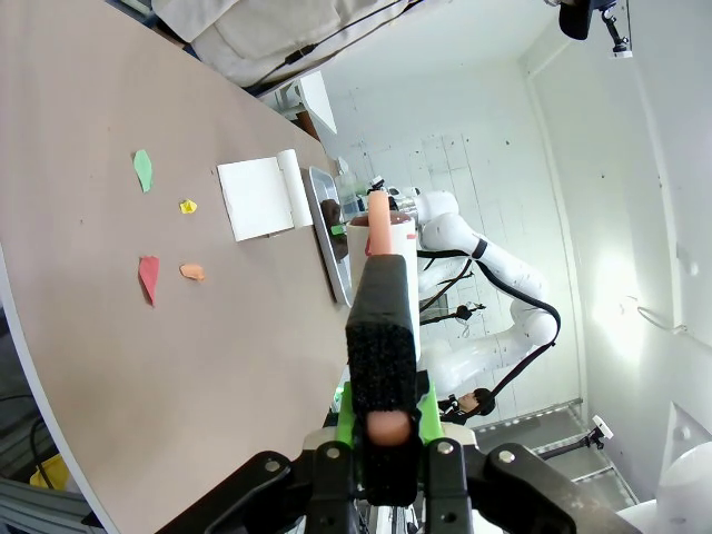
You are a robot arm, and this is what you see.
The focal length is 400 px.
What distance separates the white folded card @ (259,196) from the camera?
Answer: 0.51 m
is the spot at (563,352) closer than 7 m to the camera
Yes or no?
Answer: Yes
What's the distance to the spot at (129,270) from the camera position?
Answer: 0.28 m
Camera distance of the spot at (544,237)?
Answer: 3.82 m
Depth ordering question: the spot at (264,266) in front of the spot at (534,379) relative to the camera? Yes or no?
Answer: Yes
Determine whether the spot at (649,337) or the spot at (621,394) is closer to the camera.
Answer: The spot at (649,337)
